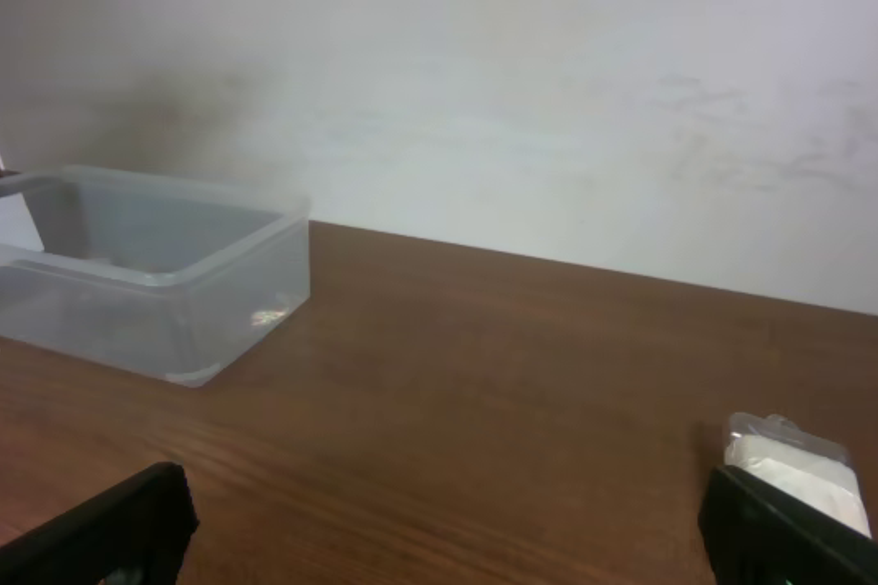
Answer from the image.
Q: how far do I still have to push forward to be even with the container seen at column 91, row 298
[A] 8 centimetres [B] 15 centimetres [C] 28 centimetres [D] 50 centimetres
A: C
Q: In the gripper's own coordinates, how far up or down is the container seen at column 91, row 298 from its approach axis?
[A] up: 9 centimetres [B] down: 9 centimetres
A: B
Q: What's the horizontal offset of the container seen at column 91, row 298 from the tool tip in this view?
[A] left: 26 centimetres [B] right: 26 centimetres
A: A
